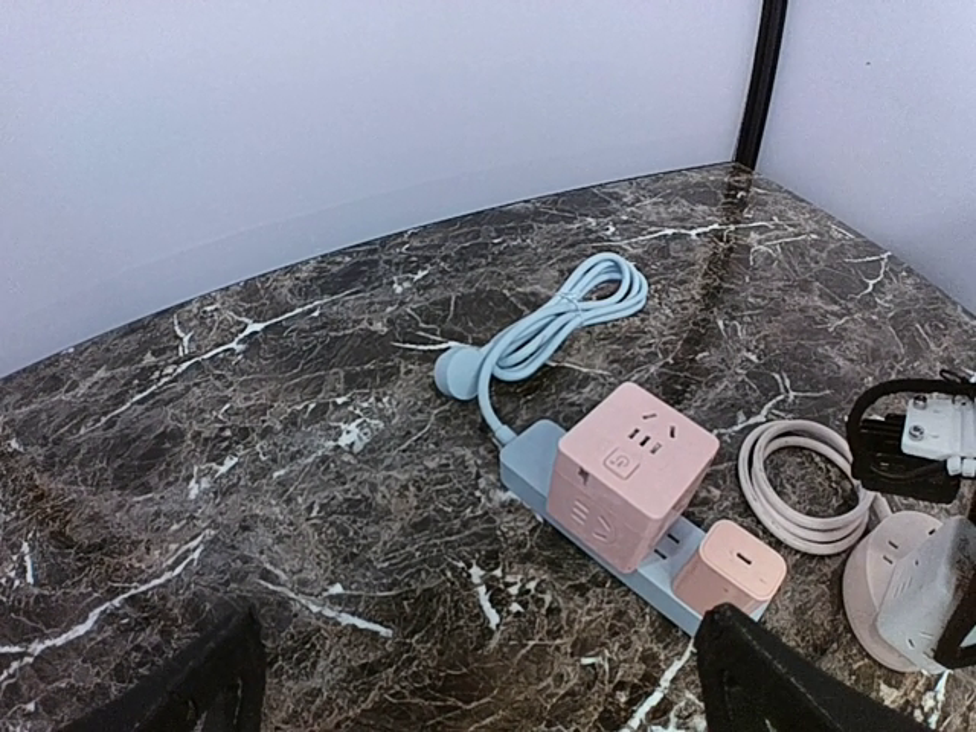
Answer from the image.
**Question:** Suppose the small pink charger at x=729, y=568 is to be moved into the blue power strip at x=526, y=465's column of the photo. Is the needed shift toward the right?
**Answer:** no

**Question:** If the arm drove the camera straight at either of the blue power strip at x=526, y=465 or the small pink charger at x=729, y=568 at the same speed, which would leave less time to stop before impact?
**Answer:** the small pink charger

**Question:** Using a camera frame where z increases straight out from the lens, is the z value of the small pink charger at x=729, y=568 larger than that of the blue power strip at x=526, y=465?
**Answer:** no

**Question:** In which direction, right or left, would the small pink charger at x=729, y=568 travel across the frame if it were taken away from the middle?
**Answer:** right

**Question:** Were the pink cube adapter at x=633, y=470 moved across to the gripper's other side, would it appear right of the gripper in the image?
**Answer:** no

